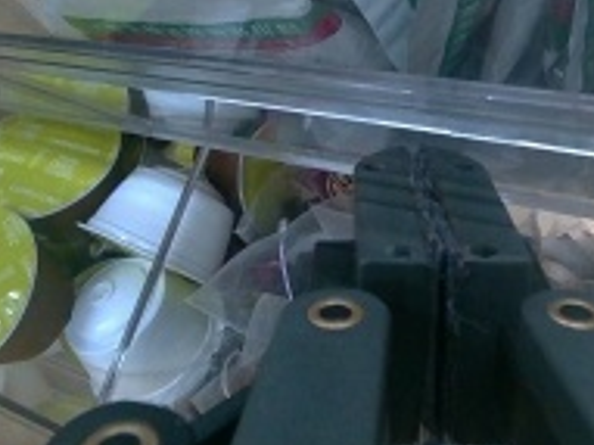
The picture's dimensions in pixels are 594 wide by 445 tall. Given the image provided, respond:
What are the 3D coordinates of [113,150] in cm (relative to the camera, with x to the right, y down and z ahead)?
(-6.3, -2.5, 23.8)

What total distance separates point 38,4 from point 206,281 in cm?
10.6

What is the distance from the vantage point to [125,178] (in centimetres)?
23.6

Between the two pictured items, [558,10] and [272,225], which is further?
[272,225]

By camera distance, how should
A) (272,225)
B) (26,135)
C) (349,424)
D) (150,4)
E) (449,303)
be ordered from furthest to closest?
1. (26,135)
2. (272,225)
3. (150,4)
4. (449,303)
5. (349,424)

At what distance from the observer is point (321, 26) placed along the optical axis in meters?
0.096

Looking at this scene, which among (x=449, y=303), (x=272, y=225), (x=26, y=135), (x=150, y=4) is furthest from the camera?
(x=26, y=135)

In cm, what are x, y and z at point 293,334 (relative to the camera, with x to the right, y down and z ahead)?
(0.0, 1.1, 7.0)

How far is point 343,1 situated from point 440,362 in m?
0.059

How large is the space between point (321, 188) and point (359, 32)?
0.319ft

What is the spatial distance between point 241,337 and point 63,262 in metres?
0.065

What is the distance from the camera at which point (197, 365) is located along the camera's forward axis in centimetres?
22.4

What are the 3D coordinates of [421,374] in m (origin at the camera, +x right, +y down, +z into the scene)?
(0.015, 0.018, 0.083)

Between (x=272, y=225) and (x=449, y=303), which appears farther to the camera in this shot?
(x=272, y=225)

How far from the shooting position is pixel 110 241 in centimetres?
22.3

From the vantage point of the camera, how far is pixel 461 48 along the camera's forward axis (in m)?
0.129

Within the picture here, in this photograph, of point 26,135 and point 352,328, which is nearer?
point 352,328

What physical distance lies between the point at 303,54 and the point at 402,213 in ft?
0.125

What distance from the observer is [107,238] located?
22.2cm

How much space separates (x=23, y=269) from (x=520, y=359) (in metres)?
0.179

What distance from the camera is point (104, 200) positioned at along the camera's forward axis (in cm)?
23.4

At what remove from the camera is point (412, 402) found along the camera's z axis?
8.4 cm

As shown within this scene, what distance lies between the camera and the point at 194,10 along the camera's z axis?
4.67 inches
